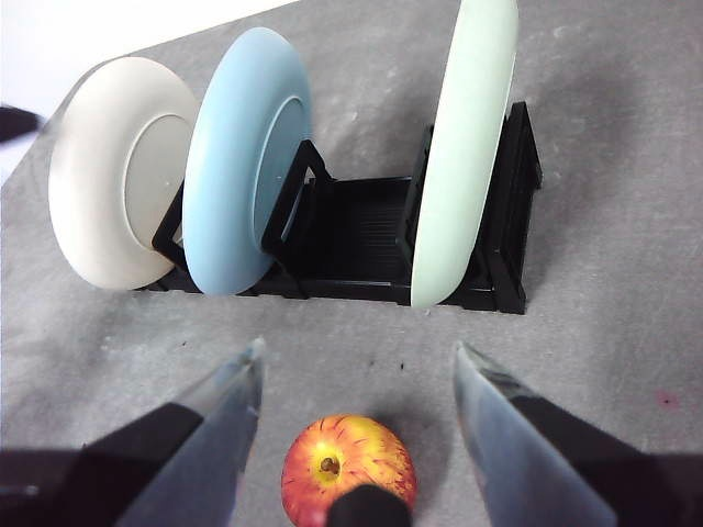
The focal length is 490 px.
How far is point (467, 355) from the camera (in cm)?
12.4
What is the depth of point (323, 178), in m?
0.440
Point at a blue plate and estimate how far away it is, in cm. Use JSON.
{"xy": [253, 123], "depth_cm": 29.6}
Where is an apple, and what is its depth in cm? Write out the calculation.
Pixel: (343, 452)
Edge pixels: (281, 479), (409, 455)
Apparent size = √((409 − 281)² + (479 − 455)²) = 130 px
True size ≈ 7.2 cm
Distance from the camera = focal length × true size ÷ apparent size = 490 × 7.2 ÷ 130 = 27.1 cm
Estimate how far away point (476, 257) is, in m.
0.292
